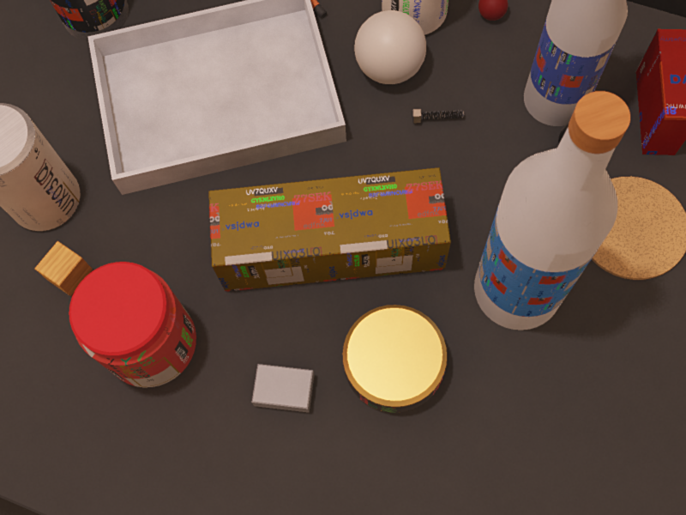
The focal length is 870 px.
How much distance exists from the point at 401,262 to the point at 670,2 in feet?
2.657

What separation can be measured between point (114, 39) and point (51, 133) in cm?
10.8

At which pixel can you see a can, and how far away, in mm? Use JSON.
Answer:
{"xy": [33, 175], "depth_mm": 705}

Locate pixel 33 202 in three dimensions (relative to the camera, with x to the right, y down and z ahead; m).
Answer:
(-0.263, -0.046, 0.734)

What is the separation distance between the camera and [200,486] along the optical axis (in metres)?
0.706

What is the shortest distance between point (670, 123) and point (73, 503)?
59.1cm

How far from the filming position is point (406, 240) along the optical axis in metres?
0.702

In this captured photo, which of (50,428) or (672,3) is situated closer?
(50,428)

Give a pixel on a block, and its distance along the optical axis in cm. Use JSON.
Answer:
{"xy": [283, 388], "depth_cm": 71.3}

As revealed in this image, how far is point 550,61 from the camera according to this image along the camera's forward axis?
726 millimetres

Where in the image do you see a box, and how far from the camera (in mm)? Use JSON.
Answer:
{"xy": [663, 93], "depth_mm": 739}

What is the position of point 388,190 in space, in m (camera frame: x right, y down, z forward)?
(0.038, -0.056, 0.718)

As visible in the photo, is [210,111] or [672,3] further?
[672,3]

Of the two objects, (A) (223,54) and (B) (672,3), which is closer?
(A) (223,54)

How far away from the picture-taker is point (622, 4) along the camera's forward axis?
26.25 inches

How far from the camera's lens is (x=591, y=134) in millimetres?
469

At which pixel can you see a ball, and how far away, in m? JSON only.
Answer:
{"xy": [390, 47], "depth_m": 0.773}

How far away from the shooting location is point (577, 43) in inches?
27.00

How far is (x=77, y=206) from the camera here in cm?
79.3

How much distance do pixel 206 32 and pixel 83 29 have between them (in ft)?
0.387

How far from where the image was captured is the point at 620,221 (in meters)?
0.769
